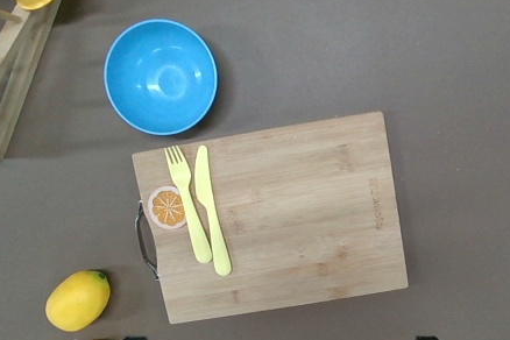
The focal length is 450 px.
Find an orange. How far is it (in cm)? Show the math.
Pixel: (165, 212)
Endpoints: (166, 186), (166, 228)
Apparent span = 228 - 186 = 42 px
True span: about 5.5 cm
Distance = focal length * true span / apparent span = 450 * 5.5 / 42 = 58.9 cm
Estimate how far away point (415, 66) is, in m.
0.581
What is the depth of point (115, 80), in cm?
54.1
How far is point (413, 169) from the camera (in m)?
0.597
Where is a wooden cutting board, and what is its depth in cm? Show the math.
Pixel: (305, 191)
Endpoints: (154, 237), (395, 199)
Apparent span = sqrt((395 - 154)^2 + (237 - 199)^2) = 244 px
True span: about 32.0 cm
Distance = focal length * true span / apparent span = 450 * 32.0 / 244 = 59.0 cm
